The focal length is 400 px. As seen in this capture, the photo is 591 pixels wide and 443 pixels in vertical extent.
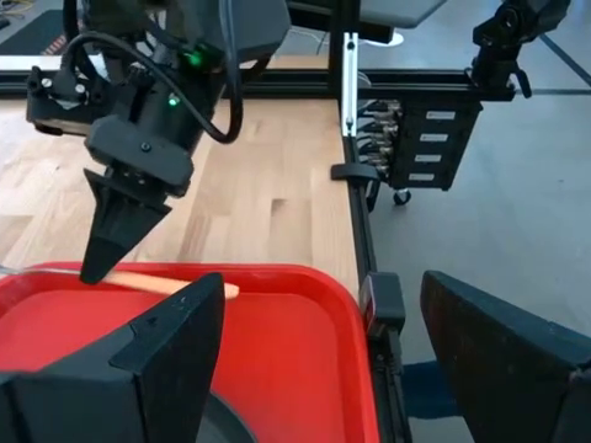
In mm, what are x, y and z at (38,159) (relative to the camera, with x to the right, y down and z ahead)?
(-360, -87, 543)

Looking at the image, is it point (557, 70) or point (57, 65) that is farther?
point (557, 70)

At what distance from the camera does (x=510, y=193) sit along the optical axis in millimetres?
1861

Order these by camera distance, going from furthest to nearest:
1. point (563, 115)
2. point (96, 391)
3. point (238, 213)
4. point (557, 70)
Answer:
point (557, 70) → point (563, 115) → point (238, 213) → point (96, 391)

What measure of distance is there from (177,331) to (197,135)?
239 millimetres

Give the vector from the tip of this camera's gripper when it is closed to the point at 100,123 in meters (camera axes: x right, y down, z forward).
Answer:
(-0.110, -0.072, 0.098)

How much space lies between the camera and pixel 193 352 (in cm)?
8.3

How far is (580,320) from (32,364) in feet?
5.276

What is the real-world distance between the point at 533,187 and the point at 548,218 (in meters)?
0.206

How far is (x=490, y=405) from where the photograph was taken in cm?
7.6

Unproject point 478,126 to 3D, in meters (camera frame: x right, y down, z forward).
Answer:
(1.027, -0.537, 2.275)

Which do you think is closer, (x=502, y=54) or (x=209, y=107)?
(x=209, y=107)

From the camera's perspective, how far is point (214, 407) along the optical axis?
29.1 centimetres

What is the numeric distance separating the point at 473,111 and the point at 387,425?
1.785 feet

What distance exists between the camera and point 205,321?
0.292 feet

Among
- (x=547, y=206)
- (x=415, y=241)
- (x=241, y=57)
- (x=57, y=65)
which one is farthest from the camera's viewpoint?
(x=547, y=206)

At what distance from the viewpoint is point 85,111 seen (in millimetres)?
261

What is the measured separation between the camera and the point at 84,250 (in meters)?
0.425

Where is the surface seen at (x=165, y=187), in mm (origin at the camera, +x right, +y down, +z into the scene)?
(-81, -21, 244)

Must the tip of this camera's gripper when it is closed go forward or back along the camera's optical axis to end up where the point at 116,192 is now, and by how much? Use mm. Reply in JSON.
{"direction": "forward", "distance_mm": 149}

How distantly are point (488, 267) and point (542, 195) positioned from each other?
1.924 feet

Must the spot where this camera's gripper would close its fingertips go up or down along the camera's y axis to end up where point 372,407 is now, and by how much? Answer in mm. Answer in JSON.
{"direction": "down", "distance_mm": 119}

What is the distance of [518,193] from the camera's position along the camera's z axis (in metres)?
1.861

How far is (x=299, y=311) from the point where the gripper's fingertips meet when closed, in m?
0.272

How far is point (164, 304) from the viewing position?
0.084 meters

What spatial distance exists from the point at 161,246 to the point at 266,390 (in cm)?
19.8
